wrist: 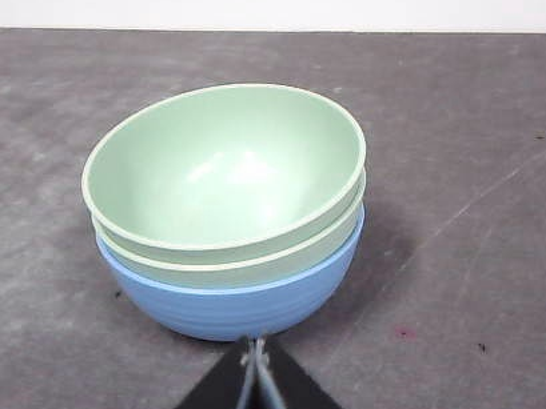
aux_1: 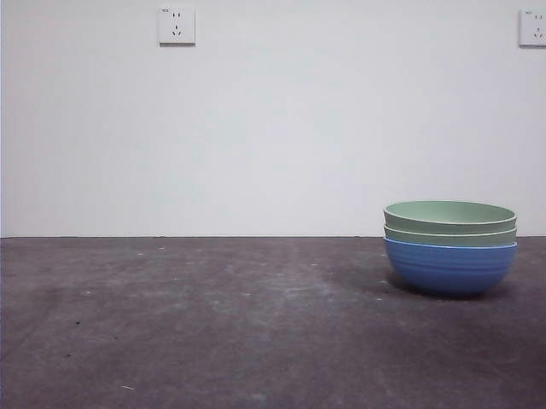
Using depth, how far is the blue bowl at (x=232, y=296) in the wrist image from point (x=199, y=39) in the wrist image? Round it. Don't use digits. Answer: Fifty-seven centimetres.
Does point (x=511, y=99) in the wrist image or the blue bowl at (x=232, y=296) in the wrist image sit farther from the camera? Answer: Point (x=511, y=99) in the wrist image.
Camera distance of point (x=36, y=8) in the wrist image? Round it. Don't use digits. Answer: Eighty centimetres.
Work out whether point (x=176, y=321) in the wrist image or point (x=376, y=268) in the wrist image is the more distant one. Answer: Point (x=376, y=268) in the wrist image.
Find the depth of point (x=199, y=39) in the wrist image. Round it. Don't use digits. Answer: Seventy-six centimetres.
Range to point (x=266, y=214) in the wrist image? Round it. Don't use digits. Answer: Thirty-five centimetres.
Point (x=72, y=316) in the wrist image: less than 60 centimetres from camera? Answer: Yes.
